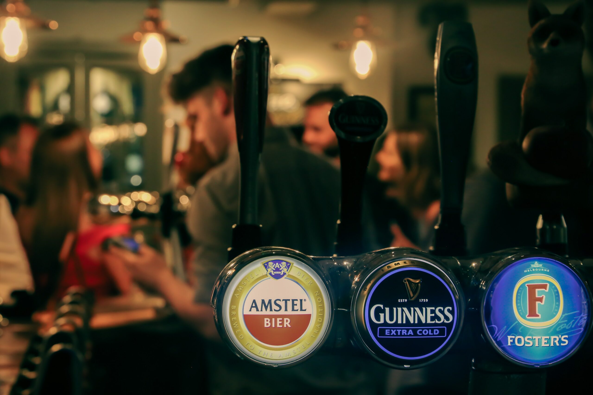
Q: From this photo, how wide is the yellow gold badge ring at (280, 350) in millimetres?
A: 86
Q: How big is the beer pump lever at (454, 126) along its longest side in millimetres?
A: 202
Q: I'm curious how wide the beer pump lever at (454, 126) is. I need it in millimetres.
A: 30
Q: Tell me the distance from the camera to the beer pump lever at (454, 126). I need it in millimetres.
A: 705
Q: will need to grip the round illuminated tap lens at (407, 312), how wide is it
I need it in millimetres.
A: 89
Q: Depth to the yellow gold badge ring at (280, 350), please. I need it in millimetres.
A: 643
